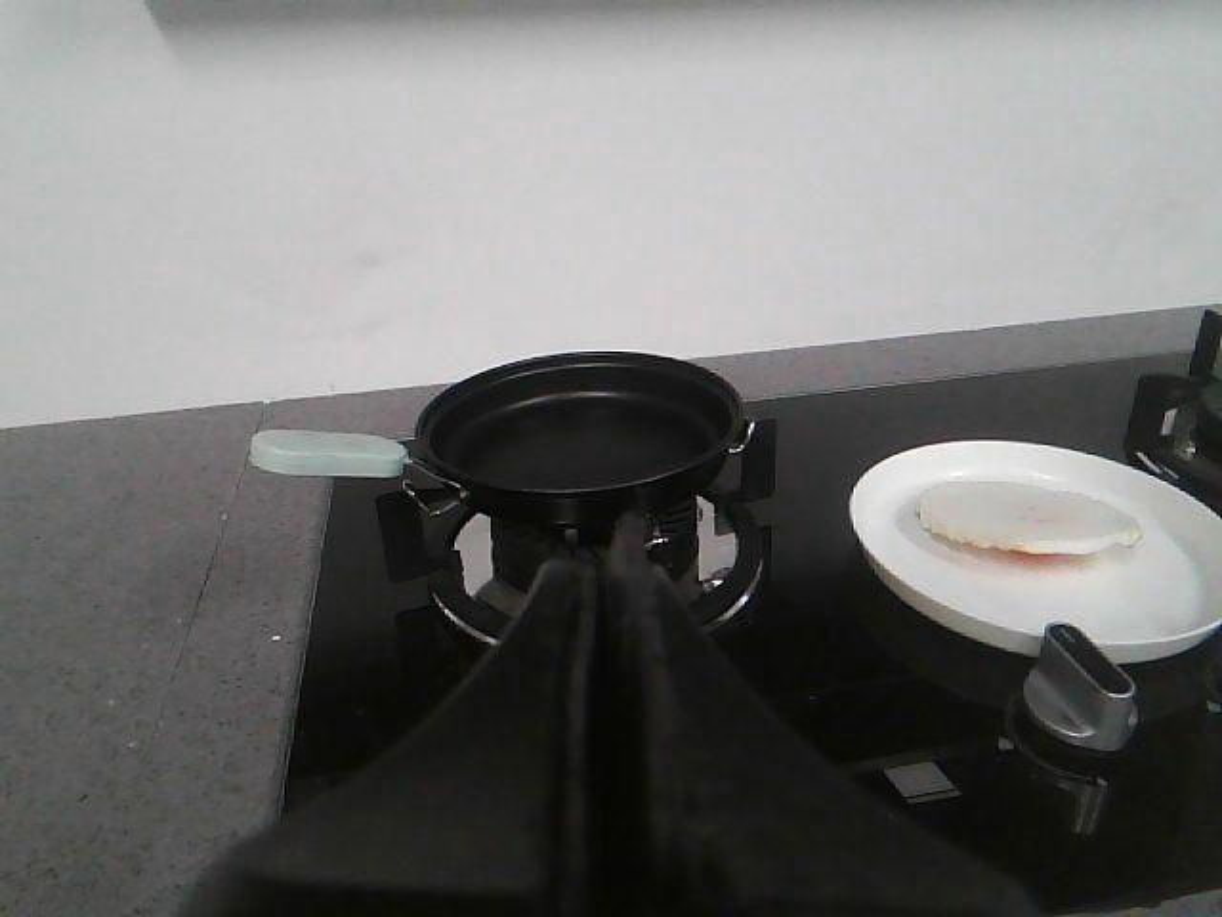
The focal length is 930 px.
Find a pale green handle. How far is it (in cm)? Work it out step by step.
Position in the image: (312, 453)
Opposite edges: (250, 449), (404, 459)
Size in the image = sqrt((404 - 250)^2 + (459 - 449)^2) = 154 px
True size ≈ 6.3 cm
Distance = focal length * true size / size in the image = 930 * 6.3 / 154 = 38.0 cm
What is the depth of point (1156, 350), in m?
0.760
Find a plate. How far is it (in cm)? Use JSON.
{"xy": [1142, 600], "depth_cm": 45.4}
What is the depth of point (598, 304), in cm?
73.9
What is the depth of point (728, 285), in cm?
75.3
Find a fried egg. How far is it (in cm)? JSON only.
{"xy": [982, 514], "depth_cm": 49.2}
